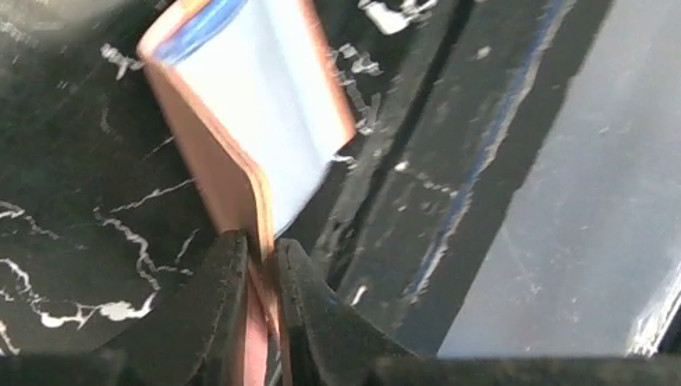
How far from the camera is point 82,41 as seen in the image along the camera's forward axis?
0.190 m

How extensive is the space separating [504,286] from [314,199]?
0.699ft

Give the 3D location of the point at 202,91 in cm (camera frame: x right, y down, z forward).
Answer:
(-5.2, -3.8, 22.0)

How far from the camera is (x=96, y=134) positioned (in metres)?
0.205

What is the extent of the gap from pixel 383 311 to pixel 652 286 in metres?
0.426

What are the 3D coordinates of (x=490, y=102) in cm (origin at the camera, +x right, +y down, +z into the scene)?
(8.5, -5.2, 35.7)

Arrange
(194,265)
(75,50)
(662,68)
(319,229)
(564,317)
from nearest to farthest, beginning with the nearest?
1. (75,50)
2. (194,265)
3. (319,229)
4. (662,68)
5. (564,317)

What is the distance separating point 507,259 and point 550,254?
6.0 centimetres

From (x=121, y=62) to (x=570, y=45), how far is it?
28.9 cm

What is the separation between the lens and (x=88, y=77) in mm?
196

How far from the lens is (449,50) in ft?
1.054

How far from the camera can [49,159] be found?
0.646ft

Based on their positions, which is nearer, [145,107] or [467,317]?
[145,107]

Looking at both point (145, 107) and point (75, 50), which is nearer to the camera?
point (75, 50)

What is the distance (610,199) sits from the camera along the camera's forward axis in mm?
513

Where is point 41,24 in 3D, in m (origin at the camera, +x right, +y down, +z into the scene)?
(-0.095, -0.053, 0.180)

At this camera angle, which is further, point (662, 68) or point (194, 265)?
point (662, 68)

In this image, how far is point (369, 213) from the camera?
0.328 metres

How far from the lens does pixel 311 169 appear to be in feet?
0.910

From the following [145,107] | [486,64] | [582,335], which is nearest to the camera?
[145,107]

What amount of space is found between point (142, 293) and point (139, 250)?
0.067 feet

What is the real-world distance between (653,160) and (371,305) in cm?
32.5

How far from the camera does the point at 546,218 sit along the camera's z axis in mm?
451
